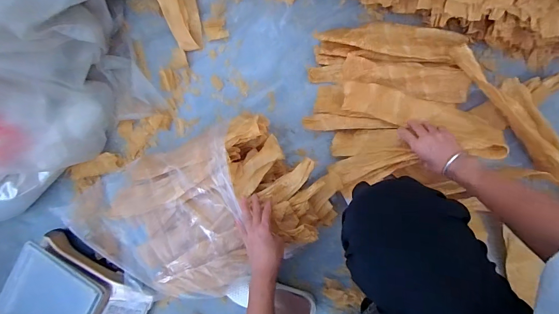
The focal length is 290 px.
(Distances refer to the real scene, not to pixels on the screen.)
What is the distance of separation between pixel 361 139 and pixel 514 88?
307 millimetres

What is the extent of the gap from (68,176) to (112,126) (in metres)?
0.18

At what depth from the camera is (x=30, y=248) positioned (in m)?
0.73

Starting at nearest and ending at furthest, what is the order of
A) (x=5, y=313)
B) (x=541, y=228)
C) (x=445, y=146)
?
(x=541, y=228), (x=445, y=146), (x=5, y=313)

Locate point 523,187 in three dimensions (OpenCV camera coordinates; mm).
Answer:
(344, 43, 397)

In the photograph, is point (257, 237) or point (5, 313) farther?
point (5, 313)

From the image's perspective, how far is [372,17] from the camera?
66.2cm

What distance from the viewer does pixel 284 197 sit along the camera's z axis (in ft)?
2.01

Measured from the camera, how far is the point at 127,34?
769 millimetres

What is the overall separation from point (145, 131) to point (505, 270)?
35.77 inches

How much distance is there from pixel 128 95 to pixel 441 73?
755 mm

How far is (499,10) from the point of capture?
51.6 cm

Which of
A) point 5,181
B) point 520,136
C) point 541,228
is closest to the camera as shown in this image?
point 541,228

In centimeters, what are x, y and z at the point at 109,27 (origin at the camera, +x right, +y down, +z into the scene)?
(-41.5, -31.8, 71.3)

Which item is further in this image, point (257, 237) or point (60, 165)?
point (60, 165)

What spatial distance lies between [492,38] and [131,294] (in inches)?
39.36

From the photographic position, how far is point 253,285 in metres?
0.49

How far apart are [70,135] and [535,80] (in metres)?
1.05

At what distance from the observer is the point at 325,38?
639 millimetres

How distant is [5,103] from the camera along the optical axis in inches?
26.00

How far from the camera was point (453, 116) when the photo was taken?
0.60m

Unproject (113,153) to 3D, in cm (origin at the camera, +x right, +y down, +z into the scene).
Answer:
(-43.5, -0.9, 77.4)
